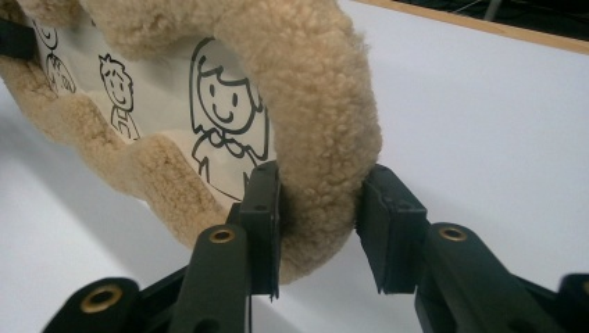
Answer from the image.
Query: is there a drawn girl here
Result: Yes.
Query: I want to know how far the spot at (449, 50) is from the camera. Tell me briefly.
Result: Maybe 32.6 cm.
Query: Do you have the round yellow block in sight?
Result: No.
